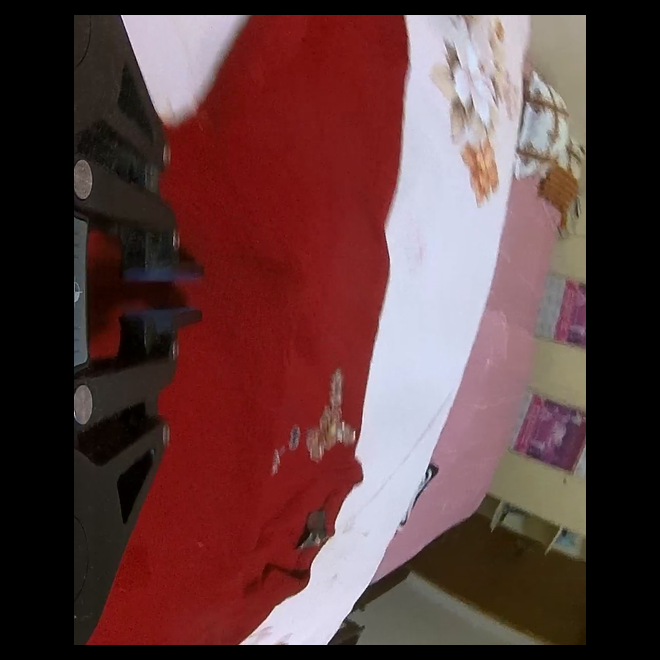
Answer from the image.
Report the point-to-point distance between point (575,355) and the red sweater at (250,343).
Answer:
96.7in
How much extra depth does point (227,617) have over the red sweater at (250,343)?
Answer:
1.7in
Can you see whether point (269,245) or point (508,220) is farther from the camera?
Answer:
point (508,220)
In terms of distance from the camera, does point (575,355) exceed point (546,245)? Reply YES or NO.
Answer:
YES
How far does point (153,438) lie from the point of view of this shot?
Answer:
3.4in
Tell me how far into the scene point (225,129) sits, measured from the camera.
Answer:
5.8in
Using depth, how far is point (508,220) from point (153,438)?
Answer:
52.6in
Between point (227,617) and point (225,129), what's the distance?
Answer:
13.0in
